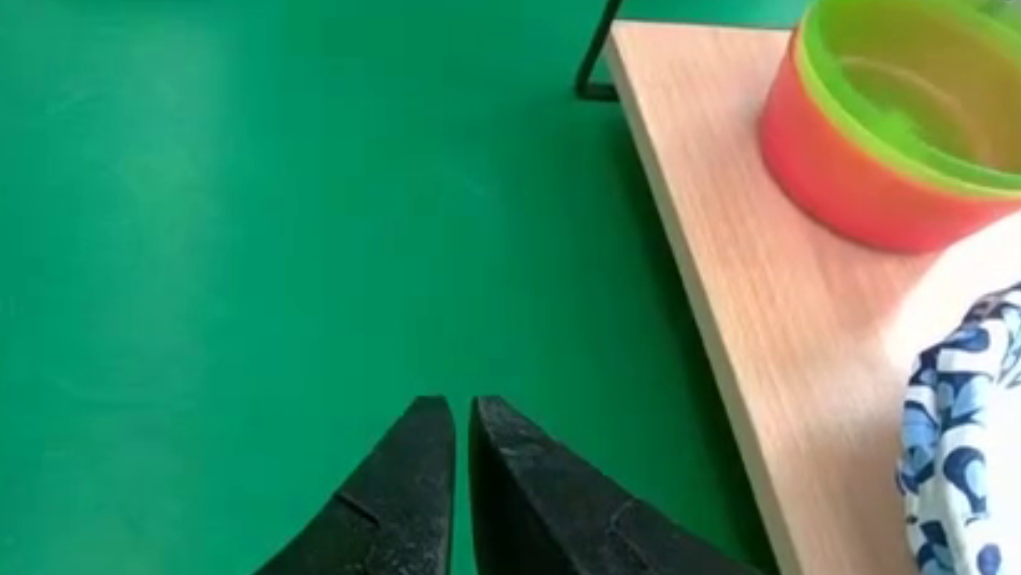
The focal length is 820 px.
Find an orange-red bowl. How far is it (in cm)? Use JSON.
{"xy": [882, 175], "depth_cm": 29.6}
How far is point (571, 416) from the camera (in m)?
0.322
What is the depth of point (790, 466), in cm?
27.3
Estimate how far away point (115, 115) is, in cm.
37.3
